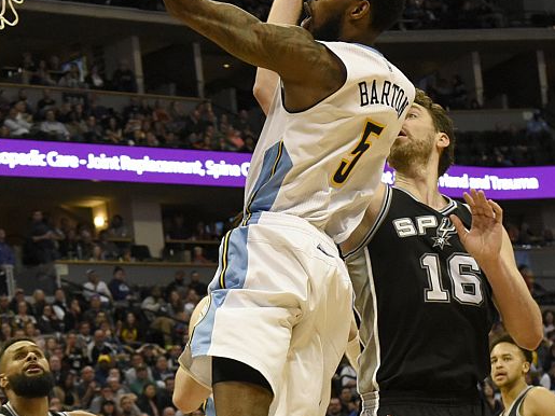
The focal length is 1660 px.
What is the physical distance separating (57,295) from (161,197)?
28.0 feet

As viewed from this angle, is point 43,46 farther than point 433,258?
Yes

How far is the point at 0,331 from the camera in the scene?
24.0m

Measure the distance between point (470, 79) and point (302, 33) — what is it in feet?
121

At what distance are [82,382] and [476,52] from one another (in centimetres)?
2151

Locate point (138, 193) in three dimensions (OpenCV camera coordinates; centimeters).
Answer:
(-287, -30, 3425)

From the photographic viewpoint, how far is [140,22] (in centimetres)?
3464

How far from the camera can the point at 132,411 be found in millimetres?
20100

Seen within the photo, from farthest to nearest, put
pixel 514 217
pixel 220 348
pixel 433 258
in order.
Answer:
pixel 514 217
pixel 433 258
pixel 220 348

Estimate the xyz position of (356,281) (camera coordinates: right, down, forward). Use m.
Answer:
(0.27, 0.25, 5.69)

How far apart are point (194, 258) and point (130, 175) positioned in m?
2.33

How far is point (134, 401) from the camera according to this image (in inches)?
805

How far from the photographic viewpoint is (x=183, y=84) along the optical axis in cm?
3742

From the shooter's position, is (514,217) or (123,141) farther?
(514,217)

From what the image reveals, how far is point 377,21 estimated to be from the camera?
5.35m

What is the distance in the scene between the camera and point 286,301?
479cm

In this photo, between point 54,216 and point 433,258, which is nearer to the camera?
point 433,258

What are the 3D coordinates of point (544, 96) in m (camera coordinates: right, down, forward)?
(6.63, -2.77, 41.87)

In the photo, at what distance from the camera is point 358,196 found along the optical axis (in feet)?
17.2

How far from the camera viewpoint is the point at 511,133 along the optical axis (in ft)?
129

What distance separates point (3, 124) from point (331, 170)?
25975mm

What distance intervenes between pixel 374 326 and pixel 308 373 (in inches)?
29.1

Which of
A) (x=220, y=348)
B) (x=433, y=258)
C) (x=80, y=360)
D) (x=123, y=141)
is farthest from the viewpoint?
(x=123, y=141)
